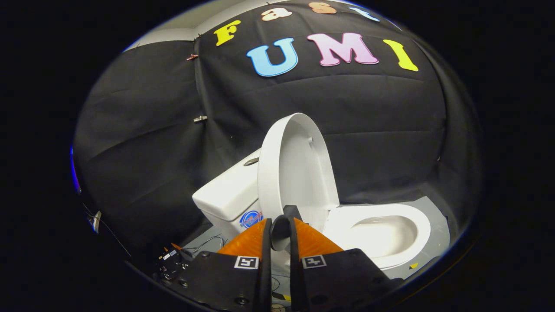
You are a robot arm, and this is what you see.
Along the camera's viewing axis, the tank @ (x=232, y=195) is twenty-two centimetres out.
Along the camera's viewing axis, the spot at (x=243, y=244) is nine centimetres out.
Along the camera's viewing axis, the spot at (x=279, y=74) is seventy centimetres out.
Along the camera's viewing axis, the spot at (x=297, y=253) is eight centimetres out.
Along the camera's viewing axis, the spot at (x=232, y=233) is twenty-three centimetres out.
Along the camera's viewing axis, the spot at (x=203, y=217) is one hundred four centimetres out.
